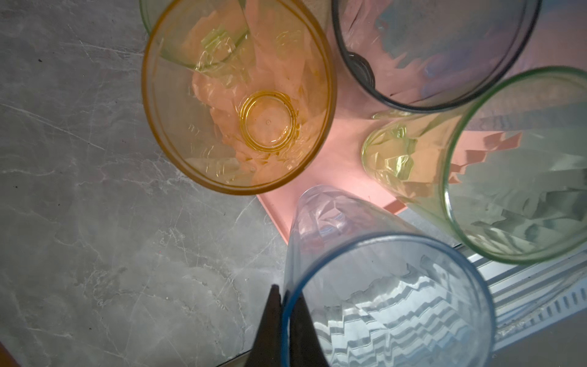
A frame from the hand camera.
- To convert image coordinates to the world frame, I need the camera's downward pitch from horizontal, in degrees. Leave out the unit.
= 80
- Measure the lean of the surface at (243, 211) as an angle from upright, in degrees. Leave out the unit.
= 90
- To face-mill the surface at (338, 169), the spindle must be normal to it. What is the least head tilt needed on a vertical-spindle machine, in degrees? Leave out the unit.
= 0
